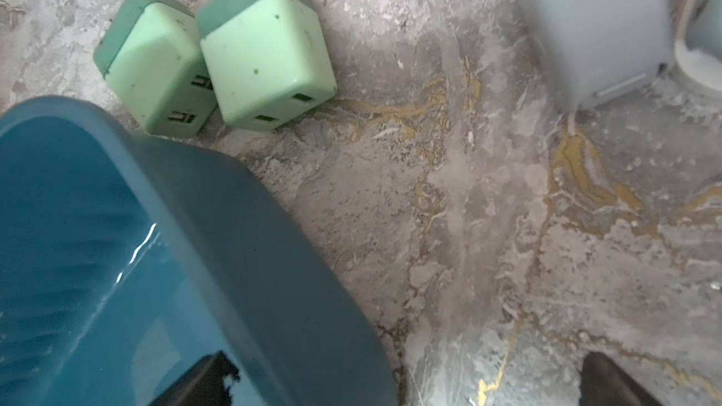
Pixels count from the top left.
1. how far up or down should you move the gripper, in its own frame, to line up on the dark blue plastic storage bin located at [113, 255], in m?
The gripper's vertical error to the dark blue plastic storage bin located at [113, 255], expressed in its own frame, is 0.025 m down.
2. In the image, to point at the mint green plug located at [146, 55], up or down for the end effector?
Up.
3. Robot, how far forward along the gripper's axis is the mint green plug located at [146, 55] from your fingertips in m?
Close to 0.089 m.
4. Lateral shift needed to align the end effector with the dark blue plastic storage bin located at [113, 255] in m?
Roughly 0.138 m left for the dark blue plastic storage bin located at [113, 255].
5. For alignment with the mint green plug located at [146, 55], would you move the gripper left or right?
Left, no doubt.
